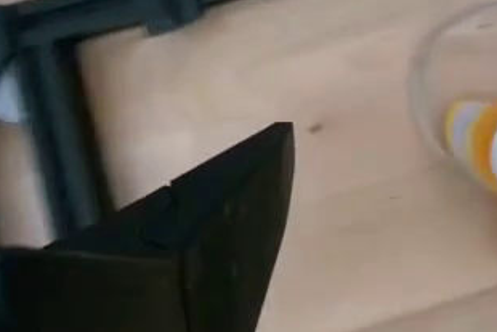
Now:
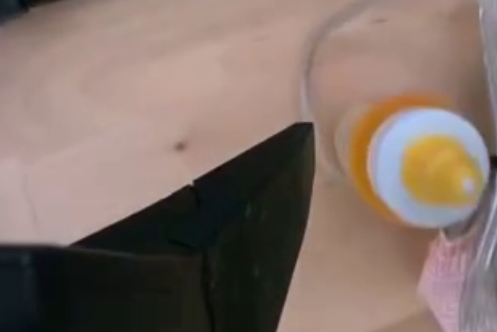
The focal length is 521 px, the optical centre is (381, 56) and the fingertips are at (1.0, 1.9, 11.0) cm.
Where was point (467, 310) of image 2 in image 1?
out of view
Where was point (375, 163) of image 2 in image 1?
[490, 148]
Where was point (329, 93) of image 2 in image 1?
[440, 87]
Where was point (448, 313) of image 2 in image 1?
out of view
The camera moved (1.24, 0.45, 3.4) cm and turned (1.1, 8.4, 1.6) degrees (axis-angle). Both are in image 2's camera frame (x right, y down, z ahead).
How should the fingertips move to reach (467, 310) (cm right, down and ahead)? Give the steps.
In image 1: out of view, so can't triangulate
Depth by eye ≈ 16.4 cm
Right of the camera = (x − centre x) × depth ÷ focal length = (467 − 381) × 16.4 ÷ 521 = 2.7 cm
Down from the camera = (y − centre y) × depth ÷ focal length = (310 − 56) × 16.4 ÷ 521 = 8.0 cm
From the fingertips = (right, down, depth) − fingertips = (2.7, 8.0, 16.4) − (1.0, 1.9, 11.0) = (1.7, 6.1, 5.4) cm
Is that point where the fingertips would close? no
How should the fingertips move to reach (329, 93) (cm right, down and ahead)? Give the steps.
In image 1: (440, 87)
Lens distortion: small
With the camera's turn undone = (440, 87) rotated by (-1.1, -8.4, -1.6) degrees = (364, 96)
Parallax in x = 364 − 329 = 35 px
Pixels from centre = 364 − 381 = -17 px
Depth = (focal length × move right − pixels from centre × move ahead) ÷ parallax = (521 × 1.24 − (-17) × 3.4) ÷ 35 = (646.04 − (-57.8)) ÷ 35 = 703.84 ÷ 35 = 20.1 cm
Right of the camera = (x − centre x) × depth ÷ focal length = (329 − 381) × 20.1 ÷ 521 = -2.0 cm
Down from the camera = (y − centre y) × depth ÷ focal length = (93 − 56) × 20.1 ÷ 521 = 1.4 cm
From the fingertips = (right, down, depth) − fingertips = (-2.0, 1.4, 20.1) − (1.0, 1.9, 11.0) = (-3.0, -0.5, 9.1) cm
Is that point where the fingertips would close? no
